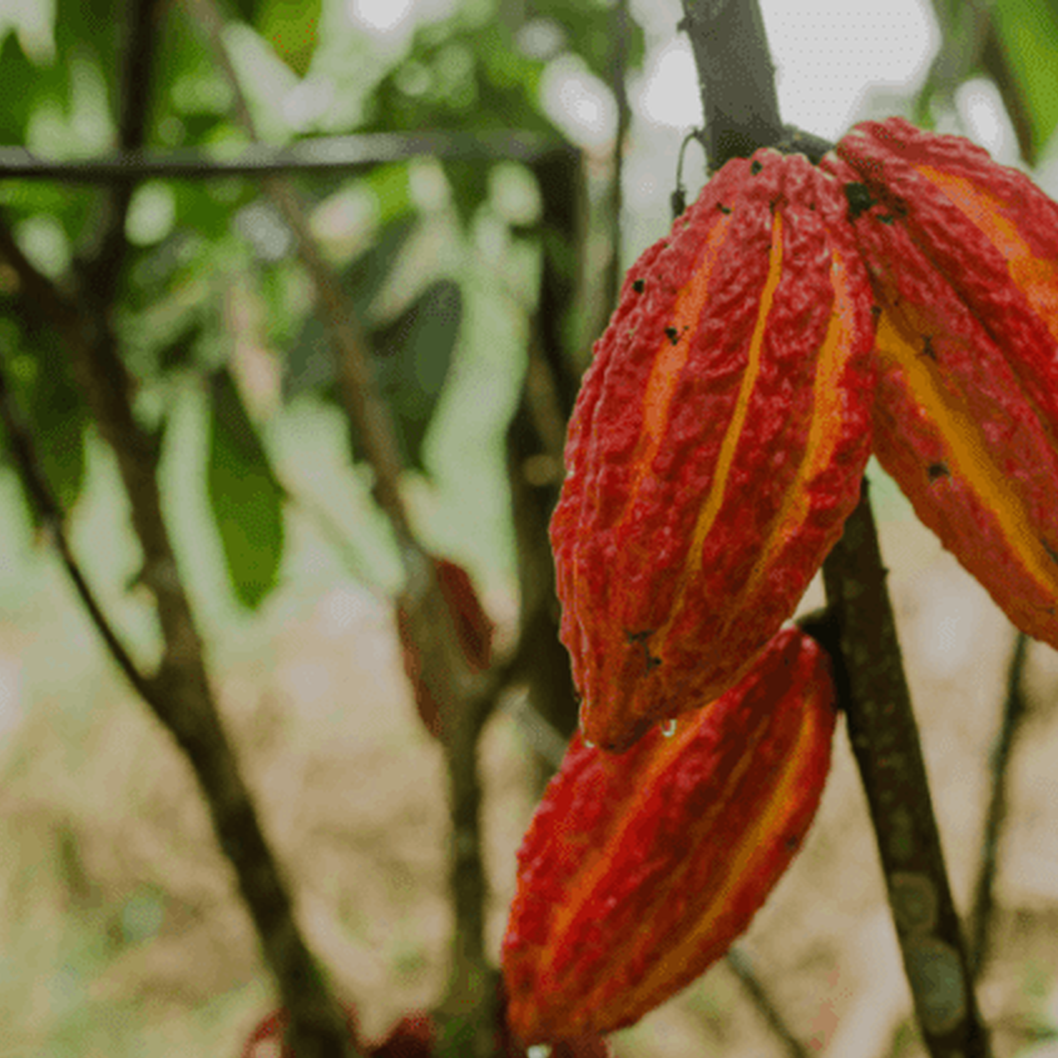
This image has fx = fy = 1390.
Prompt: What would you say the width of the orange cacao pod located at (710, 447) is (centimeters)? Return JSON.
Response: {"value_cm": 8.4}

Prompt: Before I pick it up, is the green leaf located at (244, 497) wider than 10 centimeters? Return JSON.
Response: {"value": false}

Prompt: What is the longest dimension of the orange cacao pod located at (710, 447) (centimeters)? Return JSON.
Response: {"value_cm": 17.7}

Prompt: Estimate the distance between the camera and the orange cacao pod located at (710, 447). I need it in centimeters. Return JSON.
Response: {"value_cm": 39.8}

